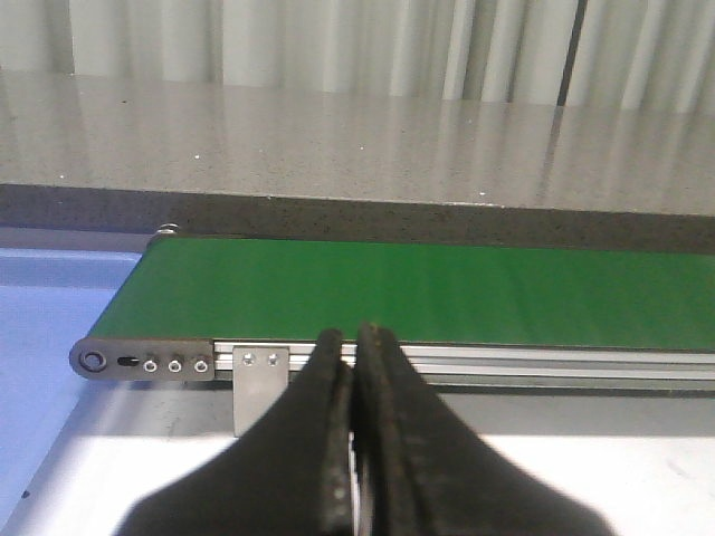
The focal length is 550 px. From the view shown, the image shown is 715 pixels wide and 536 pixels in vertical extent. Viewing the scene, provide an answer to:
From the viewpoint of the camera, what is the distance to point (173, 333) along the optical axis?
0.331 meters

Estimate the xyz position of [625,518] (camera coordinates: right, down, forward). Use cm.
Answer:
(15.2, 15.8, 31.6)

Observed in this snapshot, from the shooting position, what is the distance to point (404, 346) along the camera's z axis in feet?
1.106

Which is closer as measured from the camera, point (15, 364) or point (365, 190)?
point (15, 364)

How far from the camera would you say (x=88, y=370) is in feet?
1.055

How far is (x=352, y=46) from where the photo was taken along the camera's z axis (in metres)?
1.065

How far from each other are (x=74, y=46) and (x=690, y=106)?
1.215 m

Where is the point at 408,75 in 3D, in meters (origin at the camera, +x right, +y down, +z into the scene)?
(0.097, -0.329, 1.076)

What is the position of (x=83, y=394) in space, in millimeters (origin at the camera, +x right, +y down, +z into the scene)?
(-167, 92, 335)

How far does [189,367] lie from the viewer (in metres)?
0.325

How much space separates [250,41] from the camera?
3.394 feet

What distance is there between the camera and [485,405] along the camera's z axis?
0.397 m

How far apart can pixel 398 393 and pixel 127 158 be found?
1.815ft

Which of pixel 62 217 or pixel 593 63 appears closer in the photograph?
pixel 62 217

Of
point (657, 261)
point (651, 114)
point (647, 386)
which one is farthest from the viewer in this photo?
point (651, 114)

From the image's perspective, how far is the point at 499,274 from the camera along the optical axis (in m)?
0.431

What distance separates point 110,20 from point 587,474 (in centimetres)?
104.9

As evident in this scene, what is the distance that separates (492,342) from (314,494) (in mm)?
297

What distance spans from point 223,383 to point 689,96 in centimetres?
112.9

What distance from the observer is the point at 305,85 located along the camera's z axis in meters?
1.092

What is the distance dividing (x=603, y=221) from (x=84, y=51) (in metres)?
0.955

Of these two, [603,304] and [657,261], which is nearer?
[603,304]

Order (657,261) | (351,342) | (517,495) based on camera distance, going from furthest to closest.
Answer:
(657,261) → (351,342) → (517,495)
